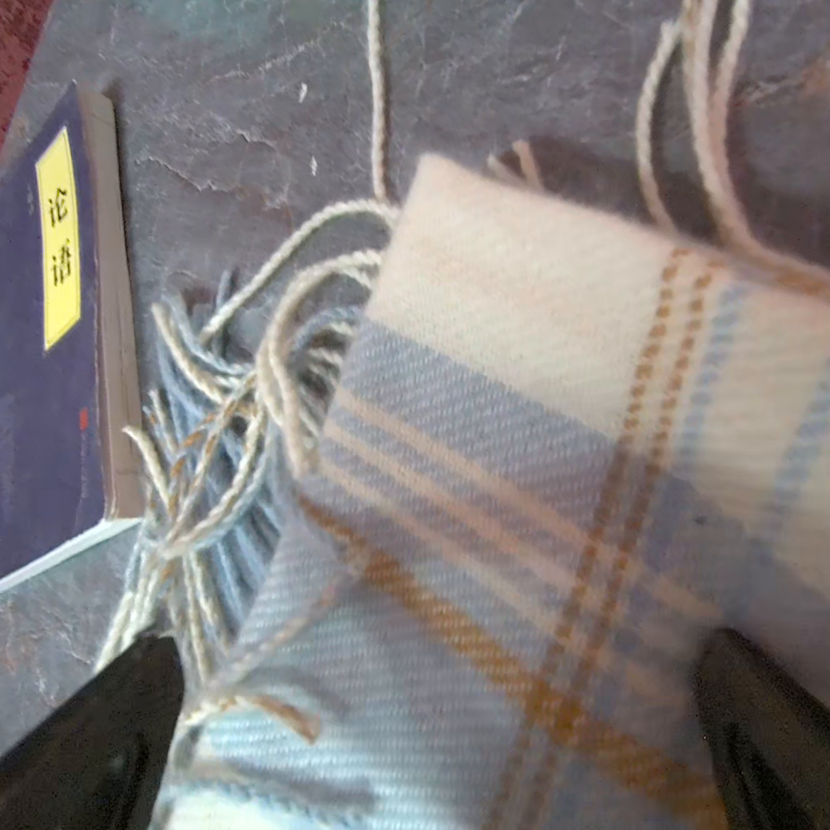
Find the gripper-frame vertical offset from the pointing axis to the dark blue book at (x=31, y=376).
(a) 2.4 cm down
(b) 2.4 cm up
(a) 2.4 cm down

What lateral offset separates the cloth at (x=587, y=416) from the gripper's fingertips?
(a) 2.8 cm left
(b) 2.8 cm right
(b) 2.8 cm right

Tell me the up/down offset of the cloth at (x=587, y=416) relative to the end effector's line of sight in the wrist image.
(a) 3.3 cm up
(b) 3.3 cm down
(a) 3.3 cm up

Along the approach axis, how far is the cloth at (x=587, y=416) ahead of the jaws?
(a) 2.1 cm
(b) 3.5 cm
(a) 2.1 cm

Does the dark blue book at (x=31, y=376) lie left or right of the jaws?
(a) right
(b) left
(b) left

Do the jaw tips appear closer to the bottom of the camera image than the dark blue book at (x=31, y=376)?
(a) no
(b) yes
(b) yes

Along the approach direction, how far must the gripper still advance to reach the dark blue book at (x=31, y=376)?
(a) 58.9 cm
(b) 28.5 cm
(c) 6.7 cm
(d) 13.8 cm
(d) 13.8 cm

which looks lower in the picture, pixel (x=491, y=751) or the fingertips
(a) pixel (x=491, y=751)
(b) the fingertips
(a) pixel (x=491, y=751)

